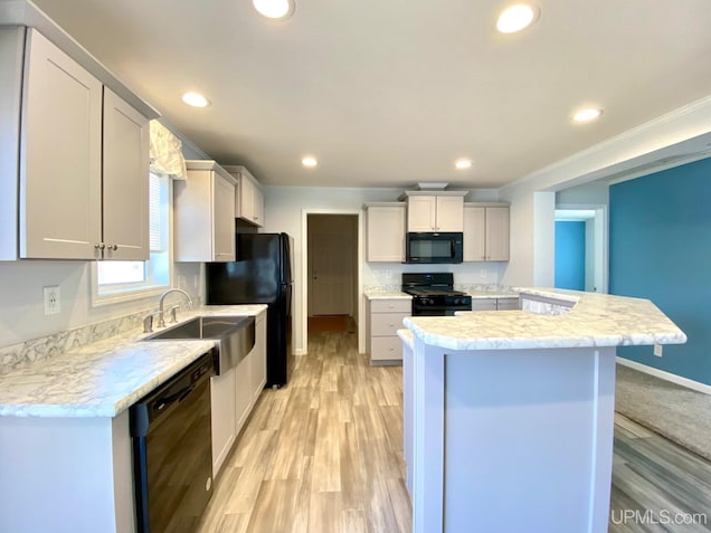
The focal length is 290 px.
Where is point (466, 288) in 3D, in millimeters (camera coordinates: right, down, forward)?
(1653, 333, 4334)

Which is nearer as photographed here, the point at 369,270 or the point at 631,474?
the point at 631,474

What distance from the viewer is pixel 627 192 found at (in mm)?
3679

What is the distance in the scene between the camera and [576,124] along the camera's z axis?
2.23 meters

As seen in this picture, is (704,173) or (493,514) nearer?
(493,514)

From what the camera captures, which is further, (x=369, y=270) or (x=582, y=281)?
(x=582, y=281)

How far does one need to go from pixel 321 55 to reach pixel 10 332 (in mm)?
1810

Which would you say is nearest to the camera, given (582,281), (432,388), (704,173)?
(432,388)

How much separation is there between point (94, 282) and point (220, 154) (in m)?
1.76

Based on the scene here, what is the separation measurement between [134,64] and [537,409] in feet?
8.28

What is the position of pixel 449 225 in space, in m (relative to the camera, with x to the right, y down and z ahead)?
(1.27, -0.56, 3.93)

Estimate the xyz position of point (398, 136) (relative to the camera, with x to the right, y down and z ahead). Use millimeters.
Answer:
(361, -1081, 2442)

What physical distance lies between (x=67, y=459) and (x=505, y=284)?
14.6 ft

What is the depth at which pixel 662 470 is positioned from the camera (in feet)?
6.12

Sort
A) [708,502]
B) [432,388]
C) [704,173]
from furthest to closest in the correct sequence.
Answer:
[704,173] > [708,502] > [432,388]

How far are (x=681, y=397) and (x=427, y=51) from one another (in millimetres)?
3824

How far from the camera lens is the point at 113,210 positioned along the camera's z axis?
131 cm

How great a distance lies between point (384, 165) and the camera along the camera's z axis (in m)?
3.22

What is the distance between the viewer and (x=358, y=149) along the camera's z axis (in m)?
2.72

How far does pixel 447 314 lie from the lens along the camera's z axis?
12.1 ft

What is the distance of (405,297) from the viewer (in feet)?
12.3

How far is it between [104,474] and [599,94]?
3008mm

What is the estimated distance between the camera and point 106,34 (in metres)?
1.32
